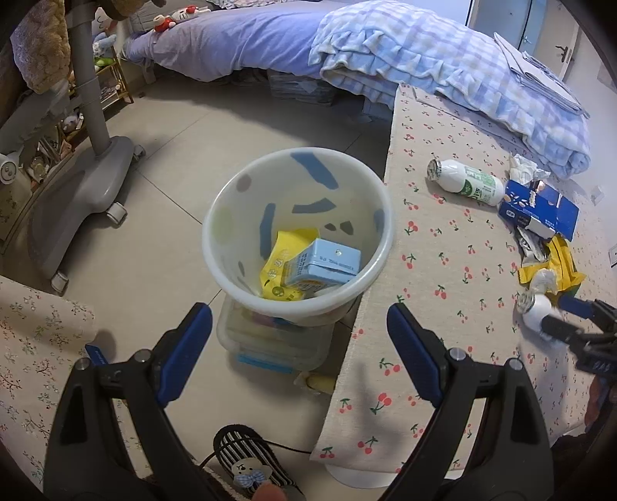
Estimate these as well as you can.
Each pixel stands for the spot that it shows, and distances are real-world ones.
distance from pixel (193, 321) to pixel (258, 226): 25 cm
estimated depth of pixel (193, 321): 9 cm
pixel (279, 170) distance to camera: 28 cm
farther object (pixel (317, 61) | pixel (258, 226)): pixel (317, 61)
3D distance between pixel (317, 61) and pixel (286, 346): 61 cm
